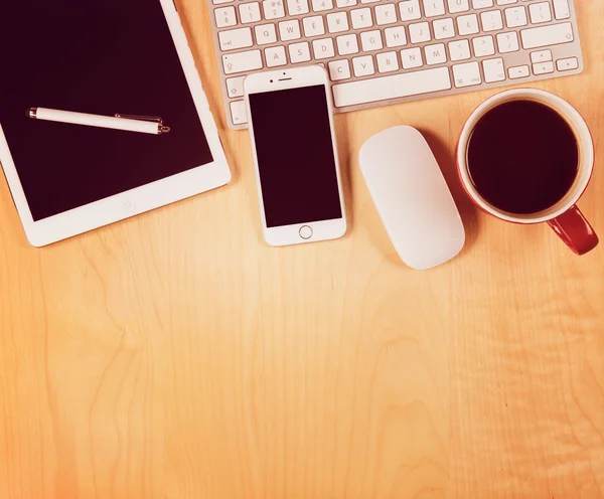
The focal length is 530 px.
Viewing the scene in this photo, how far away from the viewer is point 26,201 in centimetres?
55

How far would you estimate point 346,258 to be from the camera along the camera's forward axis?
22.1 inches

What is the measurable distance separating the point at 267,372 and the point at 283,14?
371mm

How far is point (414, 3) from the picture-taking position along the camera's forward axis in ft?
1.73

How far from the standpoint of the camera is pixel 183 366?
1.86 feet

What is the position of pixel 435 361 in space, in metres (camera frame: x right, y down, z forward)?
(0.14, 0.12, 0.56)

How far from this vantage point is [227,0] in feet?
1.77

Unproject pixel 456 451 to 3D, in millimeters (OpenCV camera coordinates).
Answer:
(162, 212, 555)

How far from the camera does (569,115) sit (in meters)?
0.46

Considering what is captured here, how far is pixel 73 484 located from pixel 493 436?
0.45m

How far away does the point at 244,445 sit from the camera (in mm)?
565

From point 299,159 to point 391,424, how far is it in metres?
0.29

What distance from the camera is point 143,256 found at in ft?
1.87

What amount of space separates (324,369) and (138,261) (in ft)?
0.76

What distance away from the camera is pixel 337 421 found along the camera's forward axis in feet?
1.84

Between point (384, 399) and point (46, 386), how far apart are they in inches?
14.4

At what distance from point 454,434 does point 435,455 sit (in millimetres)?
30

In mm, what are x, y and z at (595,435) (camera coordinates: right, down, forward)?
(303, 192, 545)
